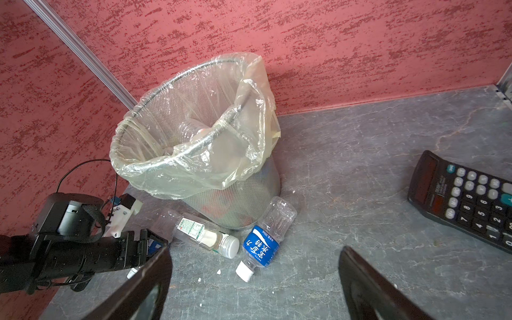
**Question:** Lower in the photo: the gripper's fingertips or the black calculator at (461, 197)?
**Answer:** the gripper's fingertips

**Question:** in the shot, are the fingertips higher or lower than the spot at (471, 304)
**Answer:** higher

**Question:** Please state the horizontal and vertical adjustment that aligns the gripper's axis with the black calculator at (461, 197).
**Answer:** right 36.0 centimeters, down 11.1 centimeters

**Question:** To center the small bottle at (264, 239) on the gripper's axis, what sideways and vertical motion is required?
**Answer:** right 2.4 centimeters, down 20.1 centimeters

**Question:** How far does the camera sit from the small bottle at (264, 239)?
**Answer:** about 34.3 centimeters

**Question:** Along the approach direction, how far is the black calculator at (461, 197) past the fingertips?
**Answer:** about 17.9 centimeters

